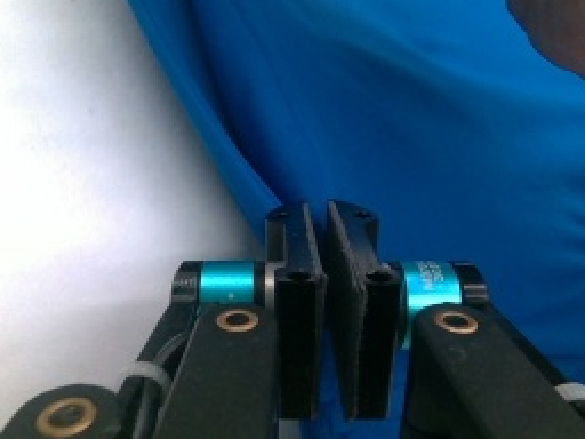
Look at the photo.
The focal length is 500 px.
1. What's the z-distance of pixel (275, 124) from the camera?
13.8 centimeters
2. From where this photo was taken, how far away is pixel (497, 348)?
6.9 centimeters
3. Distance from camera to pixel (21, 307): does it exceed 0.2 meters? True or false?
false
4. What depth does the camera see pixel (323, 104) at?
16.1 centimeters
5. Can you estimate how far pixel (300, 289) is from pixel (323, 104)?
9.3 centimeters
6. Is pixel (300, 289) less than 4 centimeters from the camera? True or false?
false
